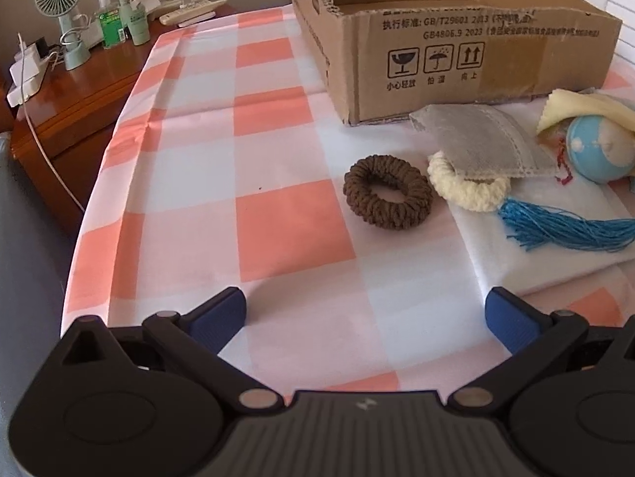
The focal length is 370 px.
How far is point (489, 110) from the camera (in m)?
0.220
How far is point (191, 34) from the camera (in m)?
0.375
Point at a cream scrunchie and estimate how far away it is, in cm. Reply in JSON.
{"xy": [469, 194], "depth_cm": 17.0}
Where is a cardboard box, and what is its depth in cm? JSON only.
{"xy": [404, 35], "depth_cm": 19.4}
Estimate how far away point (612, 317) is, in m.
0.138
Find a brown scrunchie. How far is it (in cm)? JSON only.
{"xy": [387, 170], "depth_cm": 19.0}
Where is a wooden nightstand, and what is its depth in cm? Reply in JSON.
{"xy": [76, 105], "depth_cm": 39.1}
